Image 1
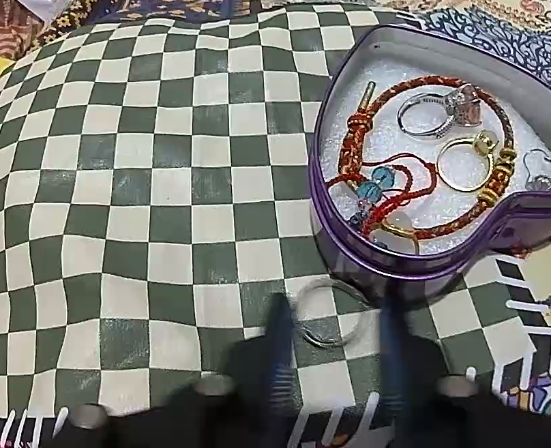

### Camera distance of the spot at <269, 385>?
8.4 centimetres

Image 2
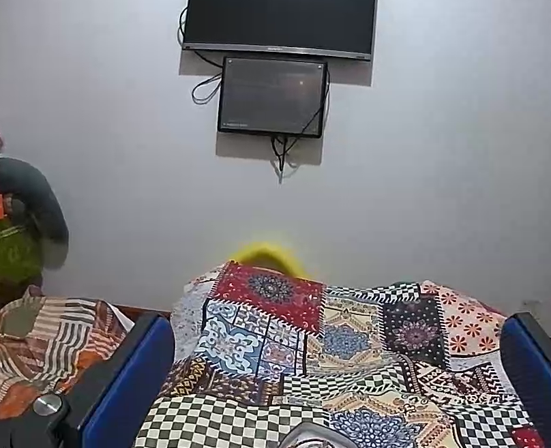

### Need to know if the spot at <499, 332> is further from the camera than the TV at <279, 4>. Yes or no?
No

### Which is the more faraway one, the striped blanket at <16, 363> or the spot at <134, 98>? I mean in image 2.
The spot at <134, 98>

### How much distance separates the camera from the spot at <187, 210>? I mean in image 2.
168.9 centimetres

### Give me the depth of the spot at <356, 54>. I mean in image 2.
146.2 centimetres

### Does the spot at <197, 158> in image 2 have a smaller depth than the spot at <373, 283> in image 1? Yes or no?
No

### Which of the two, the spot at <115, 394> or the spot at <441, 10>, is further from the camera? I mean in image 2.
The spot at <441, 10>

